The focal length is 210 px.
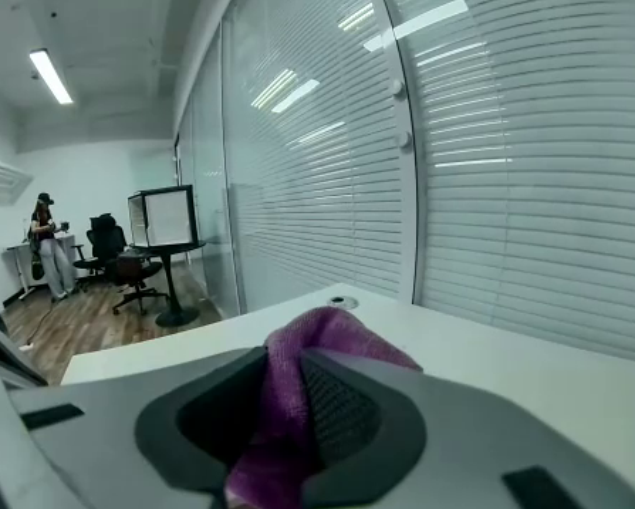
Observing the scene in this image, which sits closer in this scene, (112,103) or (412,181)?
(412,181)

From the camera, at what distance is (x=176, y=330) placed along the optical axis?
5.255 feet

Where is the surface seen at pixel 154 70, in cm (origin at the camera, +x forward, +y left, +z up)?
(211.5, 252.7, 299.4)

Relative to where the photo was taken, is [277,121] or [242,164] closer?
[277,121]

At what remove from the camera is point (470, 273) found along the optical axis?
36.5 centimetres

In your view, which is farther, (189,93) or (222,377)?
(189,93)

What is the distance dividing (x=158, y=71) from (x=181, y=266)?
3.52 meters

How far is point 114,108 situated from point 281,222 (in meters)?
4.55

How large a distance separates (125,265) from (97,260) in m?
1.73

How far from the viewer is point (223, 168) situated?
118.4 cm

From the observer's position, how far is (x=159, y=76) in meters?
2.31

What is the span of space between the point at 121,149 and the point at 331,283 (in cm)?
446.5

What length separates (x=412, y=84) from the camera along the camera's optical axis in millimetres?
349

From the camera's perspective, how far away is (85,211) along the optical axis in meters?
2.39

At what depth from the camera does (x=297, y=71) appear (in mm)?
571

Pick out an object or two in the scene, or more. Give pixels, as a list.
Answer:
- cloth (344, 331)

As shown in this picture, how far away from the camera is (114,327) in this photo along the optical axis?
1495 millimetres

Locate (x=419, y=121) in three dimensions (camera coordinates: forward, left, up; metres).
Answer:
(0.369, -0.210, 0.256)
